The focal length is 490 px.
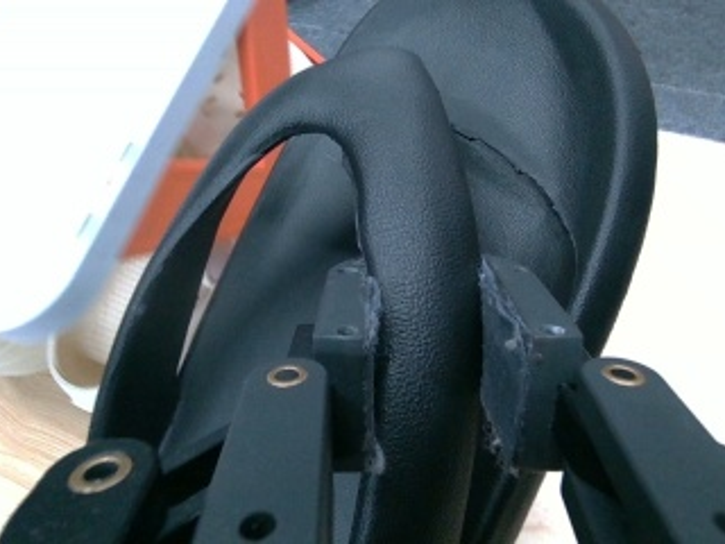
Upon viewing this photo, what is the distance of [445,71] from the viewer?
0.173 meters

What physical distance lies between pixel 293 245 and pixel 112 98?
81mm

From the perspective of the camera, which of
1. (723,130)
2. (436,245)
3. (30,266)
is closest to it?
(436,245)

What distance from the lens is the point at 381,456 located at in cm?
8.7

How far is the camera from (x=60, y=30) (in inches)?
8.00

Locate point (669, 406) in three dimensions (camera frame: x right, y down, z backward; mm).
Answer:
(40, 18, -63)

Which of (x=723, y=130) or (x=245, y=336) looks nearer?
(x=245, y=336)

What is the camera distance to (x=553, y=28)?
16.2 cm

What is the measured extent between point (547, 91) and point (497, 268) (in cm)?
9.1

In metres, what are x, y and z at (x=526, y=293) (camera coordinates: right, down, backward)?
(0.029, 0.004, -0.086)

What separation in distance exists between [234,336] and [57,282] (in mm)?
52

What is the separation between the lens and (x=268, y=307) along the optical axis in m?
0.162

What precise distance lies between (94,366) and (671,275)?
1.050 ft

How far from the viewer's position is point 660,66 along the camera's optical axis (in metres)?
1.072

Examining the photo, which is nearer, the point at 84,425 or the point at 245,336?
the point at 245,336

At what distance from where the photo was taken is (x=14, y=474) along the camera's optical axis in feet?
1.034

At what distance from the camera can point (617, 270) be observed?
0.116 meters
